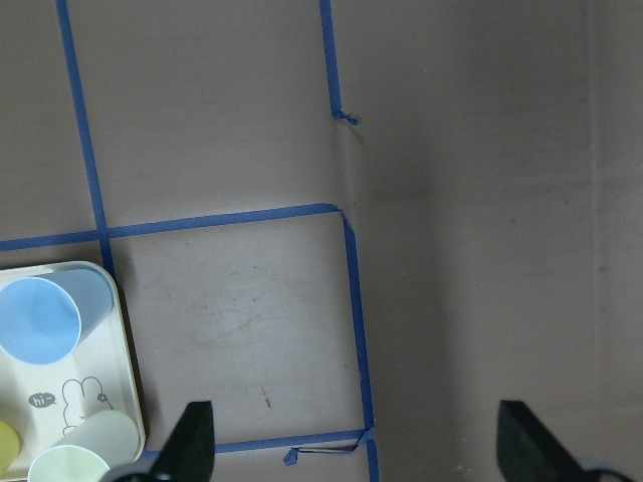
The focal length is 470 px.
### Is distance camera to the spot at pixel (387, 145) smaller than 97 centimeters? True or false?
True

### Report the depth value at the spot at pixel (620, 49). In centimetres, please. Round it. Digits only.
43

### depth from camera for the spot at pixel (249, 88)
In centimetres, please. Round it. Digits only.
43

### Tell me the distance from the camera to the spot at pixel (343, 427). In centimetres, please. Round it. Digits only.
48

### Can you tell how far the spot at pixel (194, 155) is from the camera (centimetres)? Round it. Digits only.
44

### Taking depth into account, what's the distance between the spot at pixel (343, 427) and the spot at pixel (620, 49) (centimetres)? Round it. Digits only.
45

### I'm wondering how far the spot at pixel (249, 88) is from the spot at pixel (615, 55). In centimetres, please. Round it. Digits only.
34

